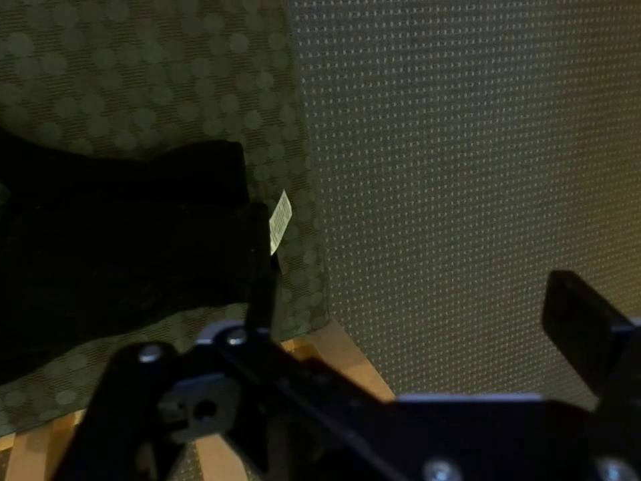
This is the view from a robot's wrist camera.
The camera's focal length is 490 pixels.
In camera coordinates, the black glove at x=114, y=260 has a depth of 300 mm.
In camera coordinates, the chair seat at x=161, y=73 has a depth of 335 mm.
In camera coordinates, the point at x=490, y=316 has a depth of 1475 mm.
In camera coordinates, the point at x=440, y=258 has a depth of 1341 mm.
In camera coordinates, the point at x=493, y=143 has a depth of 1296 mm.
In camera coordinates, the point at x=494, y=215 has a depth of 1368 mm.
